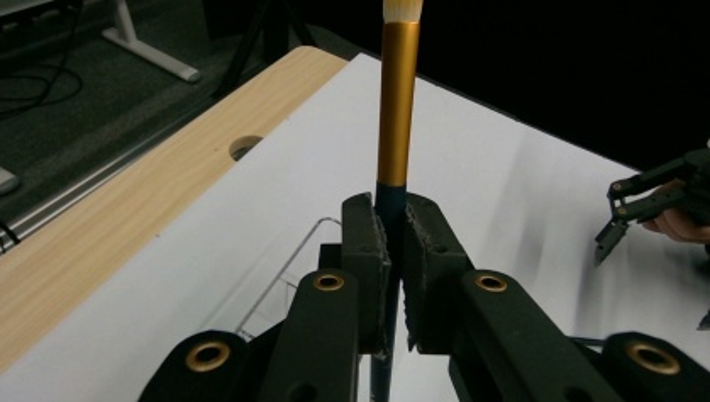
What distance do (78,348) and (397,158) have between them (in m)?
0.283

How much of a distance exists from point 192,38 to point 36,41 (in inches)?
22.95

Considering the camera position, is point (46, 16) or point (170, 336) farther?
point (46, 16)

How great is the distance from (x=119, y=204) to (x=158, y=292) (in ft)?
0.392

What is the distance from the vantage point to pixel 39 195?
1055 millimetres

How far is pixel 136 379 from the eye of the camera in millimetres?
248

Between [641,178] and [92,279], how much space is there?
46.4cm

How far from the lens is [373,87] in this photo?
1.650 feet

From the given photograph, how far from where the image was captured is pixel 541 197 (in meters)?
0.424

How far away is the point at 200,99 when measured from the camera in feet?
4.655

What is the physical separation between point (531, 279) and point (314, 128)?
281mm

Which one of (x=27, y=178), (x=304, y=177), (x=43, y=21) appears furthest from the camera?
(x=43, y=21)

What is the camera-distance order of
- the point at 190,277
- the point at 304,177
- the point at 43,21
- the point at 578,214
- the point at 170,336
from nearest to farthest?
the point at 170,336 → the point at 190,277 → the point at 304,177 → the point at 578,214 → the point at 43,21

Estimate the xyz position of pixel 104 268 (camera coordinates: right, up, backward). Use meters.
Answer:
(-0.214, -0.058, -0.312)

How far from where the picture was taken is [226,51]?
1636mm

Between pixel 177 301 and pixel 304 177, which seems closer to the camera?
pixel 177 301

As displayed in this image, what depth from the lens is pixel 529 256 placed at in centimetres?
36.7

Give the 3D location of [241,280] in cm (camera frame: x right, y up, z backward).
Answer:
(-9.4, -6.6, -30.4)

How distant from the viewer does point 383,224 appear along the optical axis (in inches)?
3.85

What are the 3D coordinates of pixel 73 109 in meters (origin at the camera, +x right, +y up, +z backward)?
(-0.991, 0.323, -1.283)

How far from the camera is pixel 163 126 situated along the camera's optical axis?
130.2 centimetres

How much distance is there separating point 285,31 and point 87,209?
1.367m

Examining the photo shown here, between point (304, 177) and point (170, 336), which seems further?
point (304, 177)
